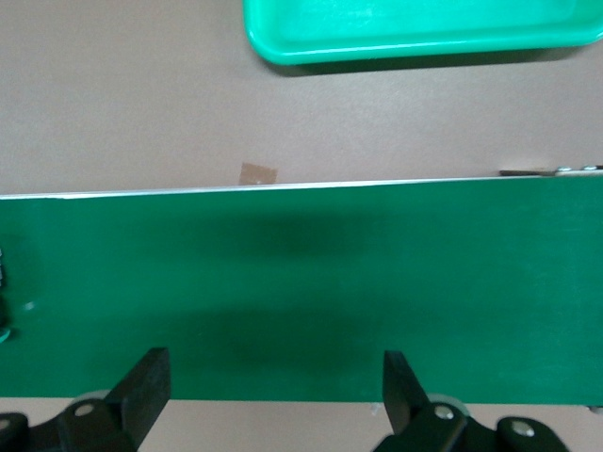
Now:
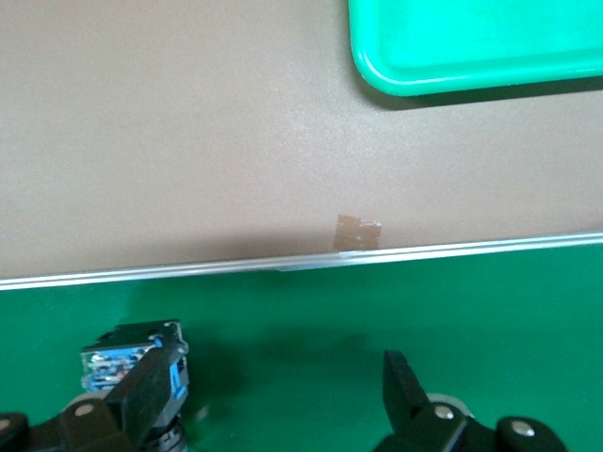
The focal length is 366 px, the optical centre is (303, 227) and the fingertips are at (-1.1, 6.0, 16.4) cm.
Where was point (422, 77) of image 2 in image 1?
[302, 49]
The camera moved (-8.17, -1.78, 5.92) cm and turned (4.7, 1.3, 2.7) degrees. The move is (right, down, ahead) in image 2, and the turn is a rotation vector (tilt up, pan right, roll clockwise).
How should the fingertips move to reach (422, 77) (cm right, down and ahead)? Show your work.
Match in image 1: (302, 49)
Lens distortion: small
Corrected for the turn = (302, 49) rotated by (-4.7, -1.3, -2.7) degrees = (286, 85)
Parallax in x = 286 - 422 = -136 px
Pixels from centre = 286 - 303 = -17 px
Depth = (focal length * move right - pixels from centre * move ahead) / parallax = (366 * (-8.17) - (-17) * 5.92) / (-136) = (-2990.22 - (-100.64)) / (-136) = -2889.58 / (-136) = 21.2 cm
Right of the camera = (x - centre x) * depth / focal length = (422 - 303) * 21.2 / 366 = 6.9 cm
Down from the camera = (y - centre y) * depth / focal length = (77 - 227) * 21.2 / 366 = -8.7 cm
Offset = (right, down, depth) - fingertips = (6.9, -8.7, 21.2) - (-1.1, 6.0, 16.4) = (8.0, -14.7, 4.8) cm
If I closed now, would that point be between the fingertips? no
